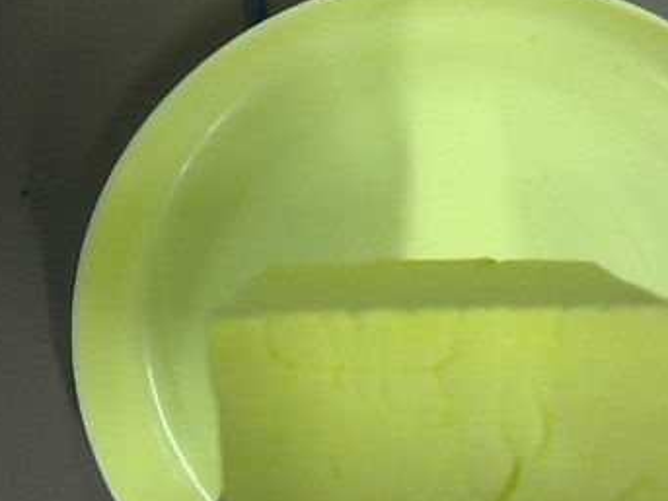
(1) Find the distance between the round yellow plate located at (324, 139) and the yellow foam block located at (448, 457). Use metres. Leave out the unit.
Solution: 0.119
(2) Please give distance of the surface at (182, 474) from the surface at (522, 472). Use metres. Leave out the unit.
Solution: 0.153
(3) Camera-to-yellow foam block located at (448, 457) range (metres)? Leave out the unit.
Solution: 0.117
